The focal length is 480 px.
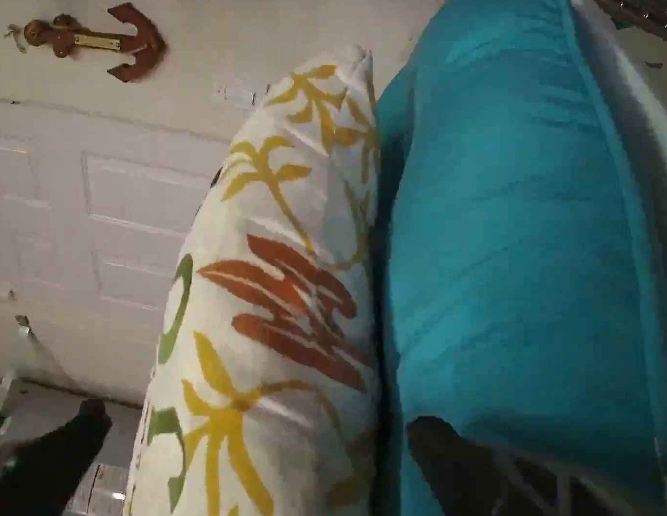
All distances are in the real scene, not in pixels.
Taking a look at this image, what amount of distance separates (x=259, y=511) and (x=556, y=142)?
158mm

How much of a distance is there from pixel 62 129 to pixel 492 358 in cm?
125.8

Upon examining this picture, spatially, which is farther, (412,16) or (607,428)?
(412,16)

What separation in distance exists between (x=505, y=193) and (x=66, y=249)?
151.8 centimetres

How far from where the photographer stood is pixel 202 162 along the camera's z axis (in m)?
1.159

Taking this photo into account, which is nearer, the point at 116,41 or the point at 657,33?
the point at 657,33

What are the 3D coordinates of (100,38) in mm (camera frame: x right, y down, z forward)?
(-473, -472, 930)

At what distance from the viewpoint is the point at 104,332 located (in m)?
1.644

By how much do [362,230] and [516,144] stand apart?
8.2cm

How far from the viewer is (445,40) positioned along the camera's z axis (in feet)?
0.862

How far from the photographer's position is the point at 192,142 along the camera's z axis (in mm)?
1123

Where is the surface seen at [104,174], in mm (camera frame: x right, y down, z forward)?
(-601, -235, 1201)

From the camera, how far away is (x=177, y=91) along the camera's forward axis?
1027mm

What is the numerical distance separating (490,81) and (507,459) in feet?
0.565

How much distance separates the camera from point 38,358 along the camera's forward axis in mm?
1773

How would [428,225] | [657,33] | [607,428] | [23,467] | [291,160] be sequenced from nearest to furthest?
[23,467] → [607,428] → [428,225] → [291,160] → [657,33]

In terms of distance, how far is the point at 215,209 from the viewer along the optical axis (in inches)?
8.36

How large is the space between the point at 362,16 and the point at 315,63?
0.746 metres

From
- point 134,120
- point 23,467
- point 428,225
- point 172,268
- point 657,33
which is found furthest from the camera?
point 172,268

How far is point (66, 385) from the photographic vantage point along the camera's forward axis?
1.883 meters

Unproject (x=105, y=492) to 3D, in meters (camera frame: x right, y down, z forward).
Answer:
(-0.786, 0.825, 1.468)

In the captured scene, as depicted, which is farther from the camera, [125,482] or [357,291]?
[125,482]

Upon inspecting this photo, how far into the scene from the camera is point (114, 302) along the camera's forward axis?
154.0 cm
